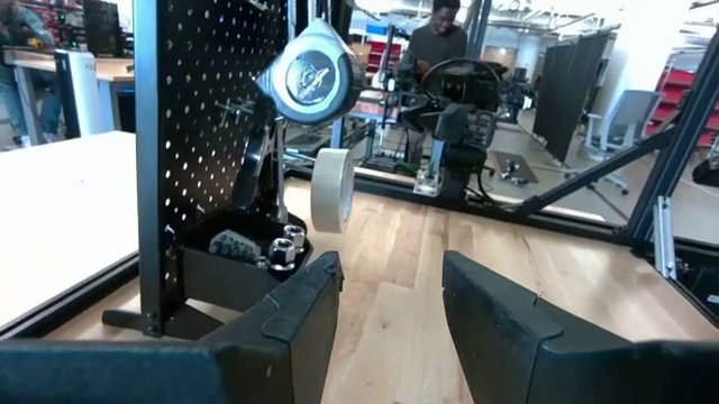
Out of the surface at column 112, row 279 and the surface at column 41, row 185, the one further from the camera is the surface at column 41, row 185.
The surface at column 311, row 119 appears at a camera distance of 252 millimeters.
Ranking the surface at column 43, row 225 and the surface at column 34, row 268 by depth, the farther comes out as the surface at column 43, row 225.
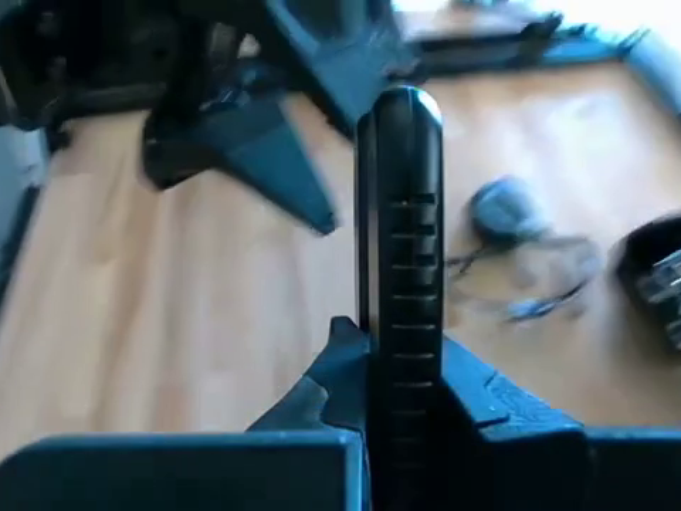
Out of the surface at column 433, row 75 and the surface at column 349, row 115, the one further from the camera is the surface at column 433, row 75.
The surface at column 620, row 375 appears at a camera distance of 367 millimeters.
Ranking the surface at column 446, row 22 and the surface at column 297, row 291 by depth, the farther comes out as the surface at column 446, row 22.
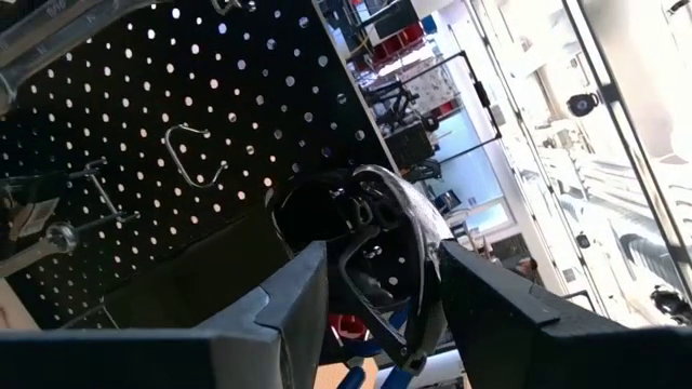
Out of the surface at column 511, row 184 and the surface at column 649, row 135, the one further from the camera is the surface at column 511, row 184.
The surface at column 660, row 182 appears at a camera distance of 2502 millimeters.
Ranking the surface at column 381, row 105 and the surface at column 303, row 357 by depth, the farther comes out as the surface at column 381, row 105.
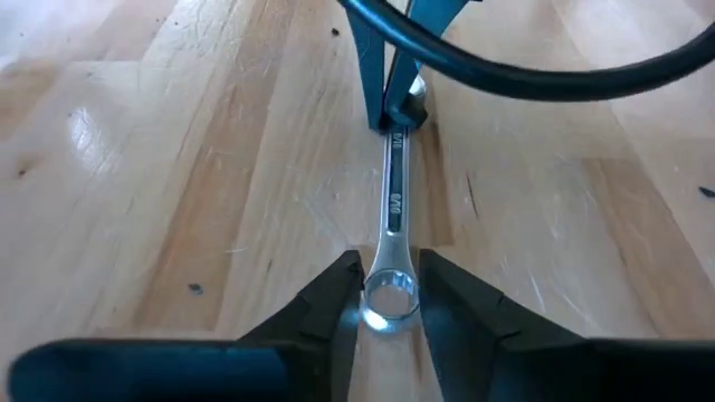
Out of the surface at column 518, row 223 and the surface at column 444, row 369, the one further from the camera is the surface at column 518, row 223.
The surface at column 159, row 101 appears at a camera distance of 197 millimeters.
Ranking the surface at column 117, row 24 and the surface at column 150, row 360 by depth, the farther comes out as the surface at column 117, row 24.
